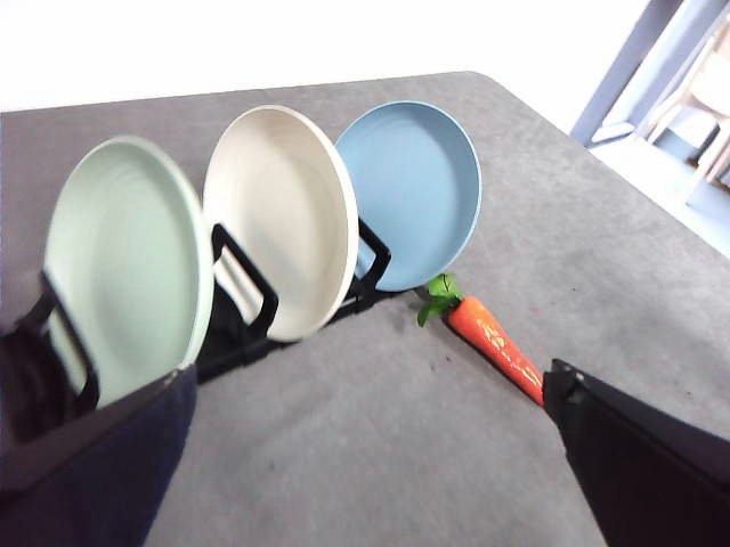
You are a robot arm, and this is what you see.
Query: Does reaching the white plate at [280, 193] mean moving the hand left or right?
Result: left
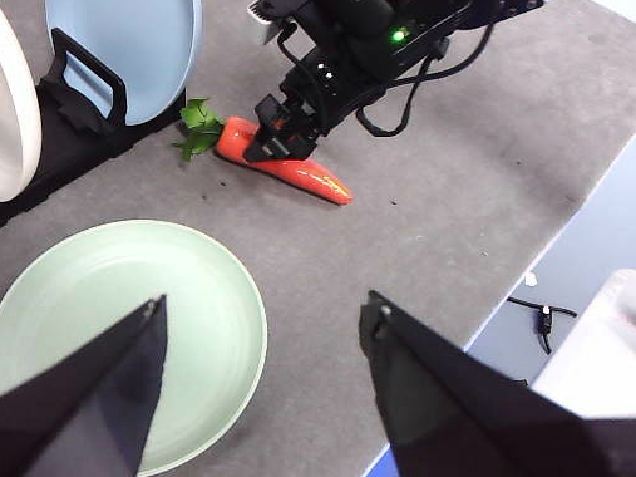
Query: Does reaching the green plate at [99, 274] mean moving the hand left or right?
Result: left
